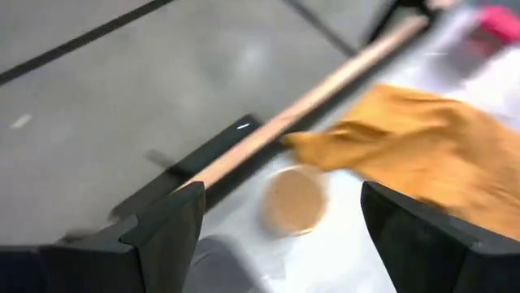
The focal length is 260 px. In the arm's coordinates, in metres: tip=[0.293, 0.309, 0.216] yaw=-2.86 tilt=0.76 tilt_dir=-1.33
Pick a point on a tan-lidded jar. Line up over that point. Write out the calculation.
Tan-lidded jar: pixel (294, 199)
Spot straight below the gripper: (264, 240)
Error right in the picture ≈ 0.021 m
Error up in the picture ≈ 0.023 m
Picture right, in the arm's axes = (cos(yaw), sin(yaw)) = (cos(-2.86), sin(-2.86)) = (-0.961, -0.278)
Picture up, in the arm's axes = (-sin(yaw), cos(yaw)) = (0.278, -0.961)
Move = error right × picture right + error up × picture up = 0.021 × (-0.961, -0.278) + 0.023 × (0.278, -0.961) = (-0.014, -0.028) m
Target = tip + move = (0.293, 0.309) + (-0.014, -0.028) = (0.279, 0.281) m
Length of the move = √((-0.014)² + (-0.028)²) = 0.031 m
Lined up to begin with (within 0.02 m)? 0.031 ≥ 0.02, so no
